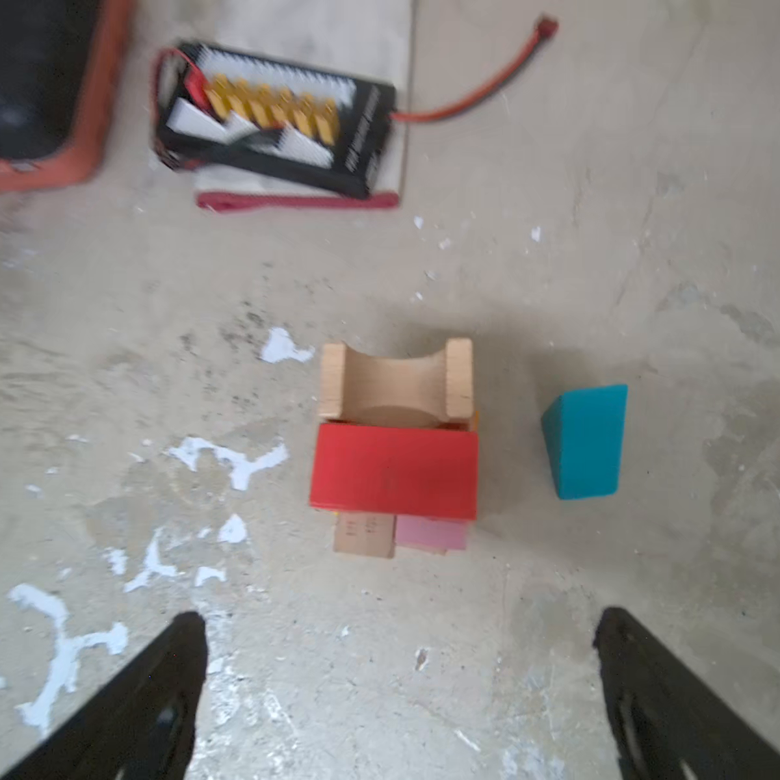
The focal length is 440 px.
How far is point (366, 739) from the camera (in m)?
0.199
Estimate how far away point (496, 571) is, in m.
0.213
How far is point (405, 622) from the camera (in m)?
0.210
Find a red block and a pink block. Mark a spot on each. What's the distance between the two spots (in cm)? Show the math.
Red block: pixel (382, 469), depth ≈ 15.8 cm
Pink block: pixel (426, 532), depth ≈ 17.8 cm
Difference across the image ≈ 3.2 cm
Depth difference = 17.8 − 15.8 = 2.0 cm
Straight-line distance = √(difference across the image² + depth difference²) = √(3.2² + 2.0²) = 3.8 cm
